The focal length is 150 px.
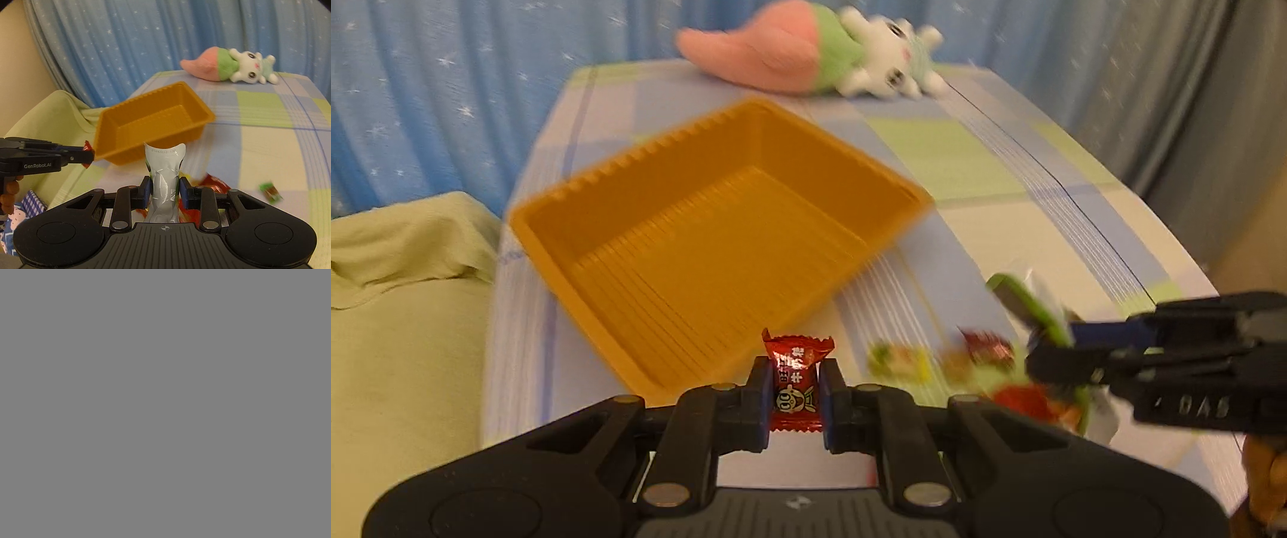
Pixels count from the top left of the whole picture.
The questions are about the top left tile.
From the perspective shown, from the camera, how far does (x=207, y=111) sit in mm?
312

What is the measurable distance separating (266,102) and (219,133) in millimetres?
208

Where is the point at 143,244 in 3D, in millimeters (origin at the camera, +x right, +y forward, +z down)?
(-8, 46, 36)

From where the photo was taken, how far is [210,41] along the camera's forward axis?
0.669 m

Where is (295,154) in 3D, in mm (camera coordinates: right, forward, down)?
(276, 242, 25)

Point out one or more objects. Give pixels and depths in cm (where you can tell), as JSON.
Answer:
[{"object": "green packet", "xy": [271, 191], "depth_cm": 20.2}, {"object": "tray", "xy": [116, 115], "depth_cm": 45.5}, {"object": "red candy", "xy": [87, 146]}, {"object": "silver snack packet", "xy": [165, 170], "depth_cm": 12.7}, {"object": "checked tablecloth", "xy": [269, 149], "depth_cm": 27.5}, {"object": "plush toy", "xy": [227, 64], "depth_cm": 45.4}]

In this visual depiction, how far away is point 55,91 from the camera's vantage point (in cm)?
115.4

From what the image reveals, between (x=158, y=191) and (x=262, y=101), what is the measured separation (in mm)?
437

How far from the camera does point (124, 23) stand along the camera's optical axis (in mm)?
660

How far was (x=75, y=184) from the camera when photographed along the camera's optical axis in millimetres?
347

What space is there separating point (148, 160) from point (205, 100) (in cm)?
38.6

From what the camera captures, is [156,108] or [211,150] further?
[156,108]

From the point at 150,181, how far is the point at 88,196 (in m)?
0.055

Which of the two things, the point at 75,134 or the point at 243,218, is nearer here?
the point at 243,218

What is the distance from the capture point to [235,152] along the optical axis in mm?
298

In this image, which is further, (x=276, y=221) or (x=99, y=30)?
(x=99, y=30)

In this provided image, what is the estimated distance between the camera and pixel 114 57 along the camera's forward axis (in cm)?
82.4

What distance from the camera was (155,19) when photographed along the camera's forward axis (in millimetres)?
601
